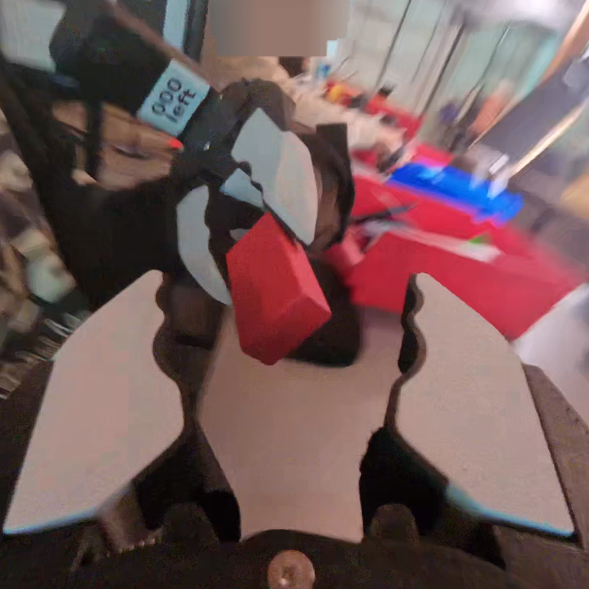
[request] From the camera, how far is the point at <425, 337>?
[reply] 3.8 inches.
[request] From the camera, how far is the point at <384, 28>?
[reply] 193.3 inches.
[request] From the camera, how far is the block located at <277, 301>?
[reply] 5.2 inches.
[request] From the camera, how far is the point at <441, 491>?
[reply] 2.5 inches.
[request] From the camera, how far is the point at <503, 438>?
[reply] 2.9 inches.
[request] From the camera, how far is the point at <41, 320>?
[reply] 11.6 inches.
